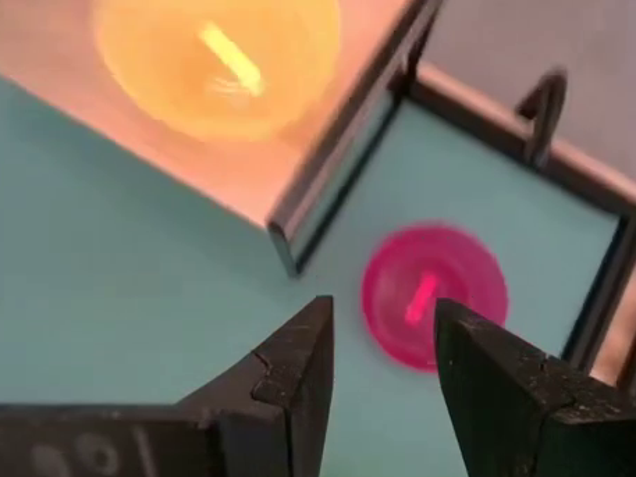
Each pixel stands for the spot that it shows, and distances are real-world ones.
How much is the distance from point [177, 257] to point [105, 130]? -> 16.3 centimetres
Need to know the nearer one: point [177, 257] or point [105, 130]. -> point [105, 130]
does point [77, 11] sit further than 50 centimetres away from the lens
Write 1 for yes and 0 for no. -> 0
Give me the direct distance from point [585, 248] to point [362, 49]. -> 30.1 centimetres
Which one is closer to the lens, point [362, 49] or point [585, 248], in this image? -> point [362, 49]
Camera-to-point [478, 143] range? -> 43.6 centimetres
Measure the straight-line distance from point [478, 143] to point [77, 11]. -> 34.5 centimetres
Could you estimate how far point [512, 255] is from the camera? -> 42.6 centimetres
